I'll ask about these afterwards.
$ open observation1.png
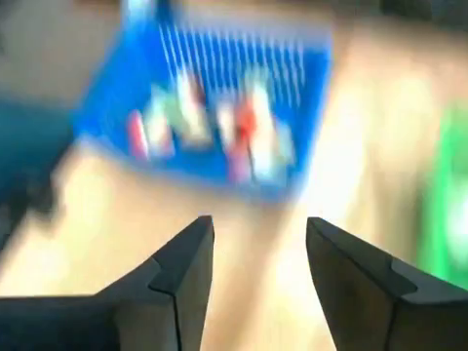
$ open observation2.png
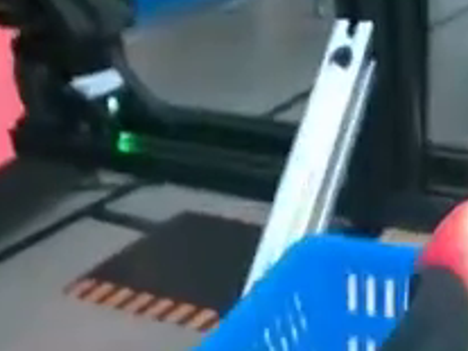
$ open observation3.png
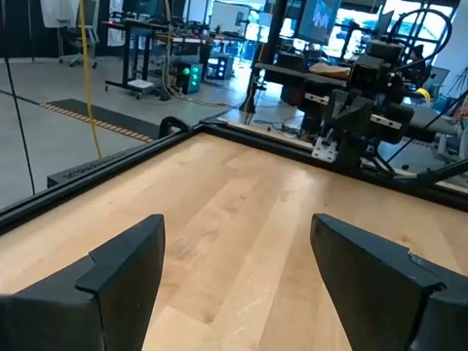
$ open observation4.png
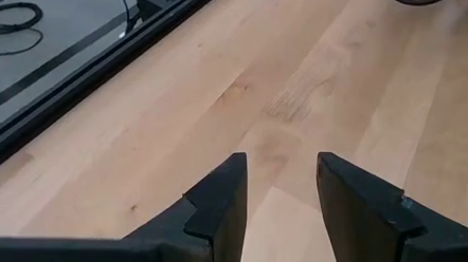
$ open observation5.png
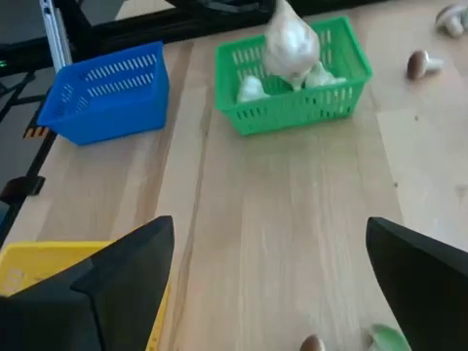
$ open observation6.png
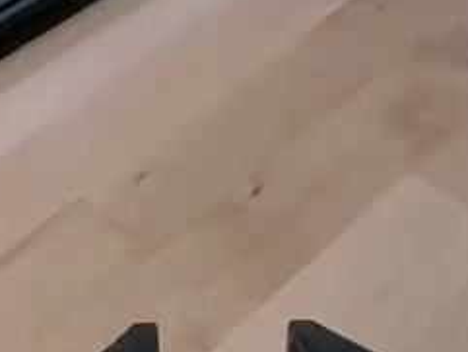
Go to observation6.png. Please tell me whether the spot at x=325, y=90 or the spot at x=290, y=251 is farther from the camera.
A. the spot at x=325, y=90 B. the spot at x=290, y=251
A
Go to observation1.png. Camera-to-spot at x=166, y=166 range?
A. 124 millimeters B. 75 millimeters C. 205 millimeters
C
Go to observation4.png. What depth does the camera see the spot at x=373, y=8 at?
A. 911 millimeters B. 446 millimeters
B
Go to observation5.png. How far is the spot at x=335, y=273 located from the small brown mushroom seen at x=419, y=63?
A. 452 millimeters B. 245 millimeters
B
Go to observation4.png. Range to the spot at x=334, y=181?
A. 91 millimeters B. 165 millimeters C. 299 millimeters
A
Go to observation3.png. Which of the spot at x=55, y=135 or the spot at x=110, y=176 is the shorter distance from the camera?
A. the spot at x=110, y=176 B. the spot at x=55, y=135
A
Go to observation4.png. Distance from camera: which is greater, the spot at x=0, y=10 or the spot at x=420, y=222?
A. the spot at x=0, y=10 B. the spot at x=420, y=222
A
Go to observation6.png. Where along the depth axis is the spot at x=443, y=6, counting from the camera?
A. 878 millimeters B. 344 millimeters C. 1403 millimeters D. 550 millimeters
B
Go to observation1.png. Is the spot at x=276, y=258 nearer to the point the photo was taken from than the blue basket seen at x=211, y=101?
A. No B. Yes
B
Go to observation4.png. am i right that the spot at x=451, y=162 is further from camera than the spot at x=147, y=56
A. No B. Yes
A
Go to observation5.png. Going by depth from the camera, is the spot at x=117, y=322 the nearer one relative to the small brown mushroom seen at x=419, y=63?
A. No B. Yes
B
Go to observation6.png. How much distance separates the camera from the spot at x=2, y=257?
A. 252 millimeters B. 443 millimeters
A
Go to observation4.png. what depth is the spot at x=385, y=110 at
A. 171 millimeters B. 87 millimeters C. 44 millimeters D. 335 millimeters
D
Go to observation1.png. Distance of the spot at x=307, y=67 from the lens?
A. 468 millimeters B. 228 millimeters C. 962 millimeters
B
